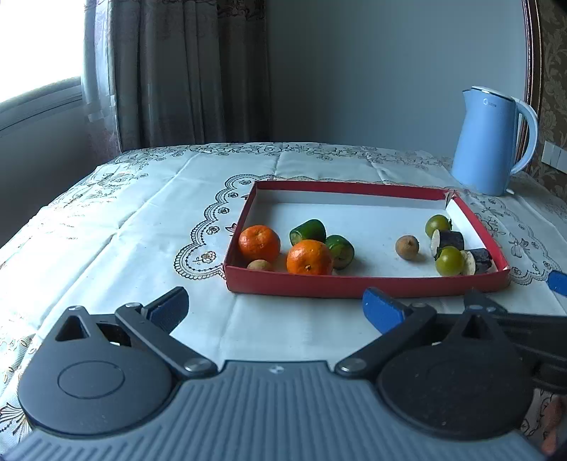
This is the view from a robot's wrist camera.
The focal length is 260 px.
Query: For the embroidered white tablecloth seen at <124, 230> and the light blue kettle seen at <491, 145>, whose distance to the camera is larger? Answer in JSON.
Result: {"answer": "light blue kettle"}
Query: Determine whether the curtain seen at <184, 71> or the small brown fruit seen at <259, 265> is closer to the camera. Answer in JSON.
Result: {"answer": "small brown fruit"}
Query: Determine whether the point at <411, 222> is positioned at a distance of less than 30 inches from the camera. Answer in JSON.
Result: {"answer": true}
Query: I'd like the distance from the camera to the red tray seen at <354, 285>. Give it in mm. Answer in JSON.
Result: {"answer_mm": 223}
